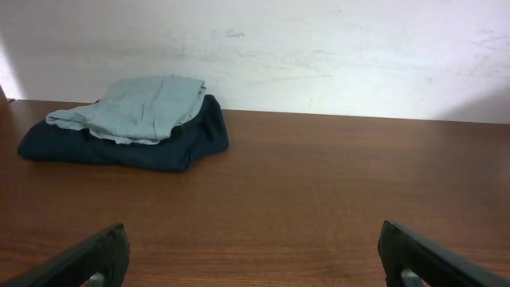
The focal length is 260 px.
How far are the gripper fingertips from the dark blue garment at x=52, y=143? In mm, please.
435 mm

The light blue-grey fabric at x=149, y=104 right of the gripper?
no

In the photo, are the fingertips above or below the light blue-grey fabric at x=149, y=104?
below

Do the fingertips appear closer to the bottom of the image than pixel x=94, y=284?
no

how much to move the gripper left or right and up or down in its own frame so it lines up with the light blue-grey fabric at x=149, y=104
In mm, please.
left by 179 mm, then down by 59 mm

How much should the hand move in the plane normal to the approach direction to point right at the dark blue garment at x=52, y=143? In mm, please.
left by 314 mm, then down by 102 mm

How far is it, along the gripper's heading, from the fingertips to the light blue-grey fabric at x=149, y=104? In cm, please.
34.9 cm

